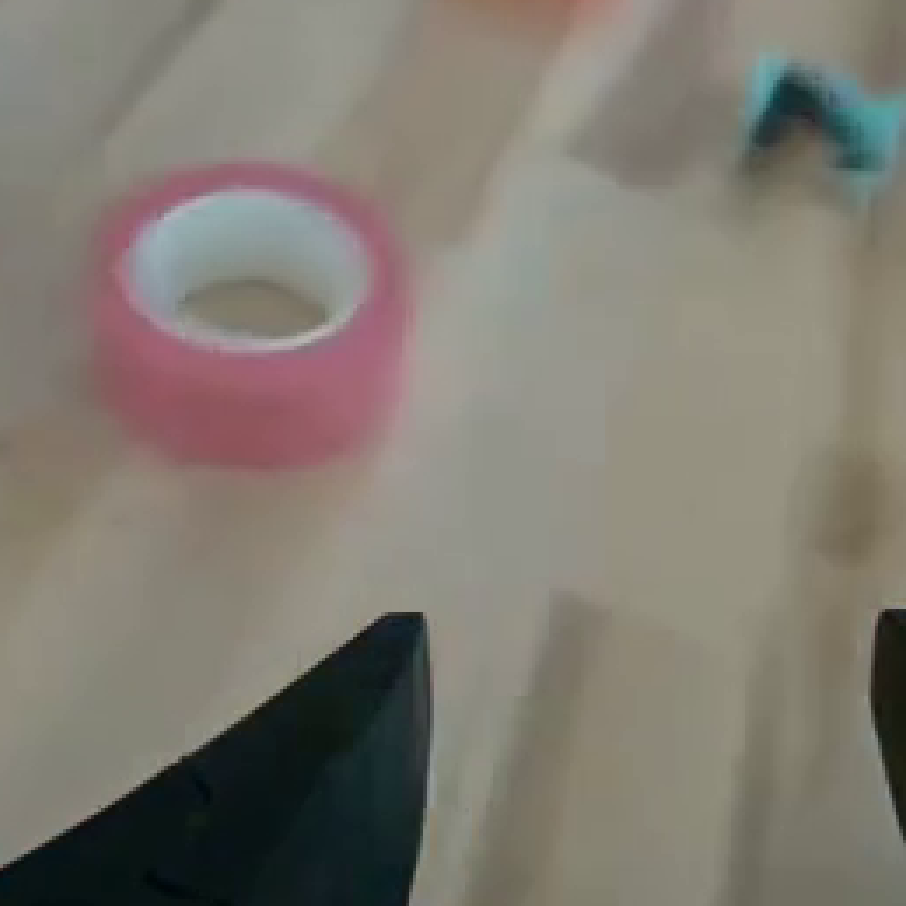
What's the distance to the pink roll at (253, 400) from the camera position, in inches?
8.2in
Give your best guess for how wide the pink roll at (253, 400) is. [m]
0.057m
